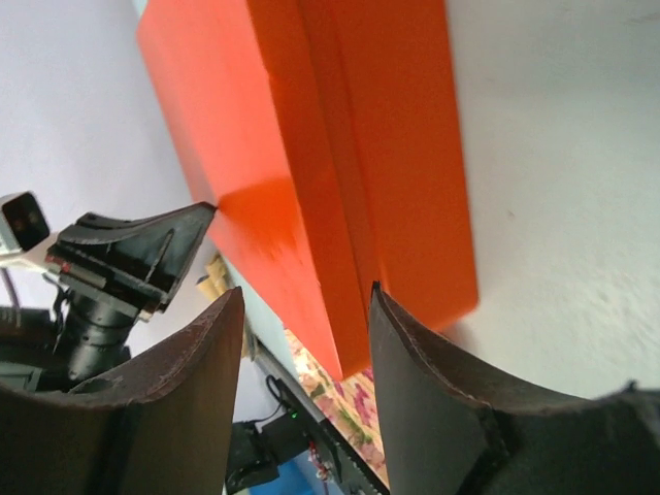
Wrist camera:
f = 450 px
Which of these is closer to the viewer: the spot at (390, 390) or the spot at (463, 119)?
the spot at (390, 390)
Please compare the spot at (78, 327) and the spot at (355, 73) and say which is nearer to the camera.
the spot at (355, 73)
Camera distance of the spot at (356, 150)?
6.4 inches
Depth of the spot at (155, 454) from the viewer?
2.4 inches
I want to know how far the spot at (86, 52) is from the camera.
27.1 inches
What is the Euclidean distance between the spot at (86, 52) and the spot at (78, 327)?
20.8 inches
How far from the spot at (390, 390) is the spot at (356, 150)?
3.4 inches
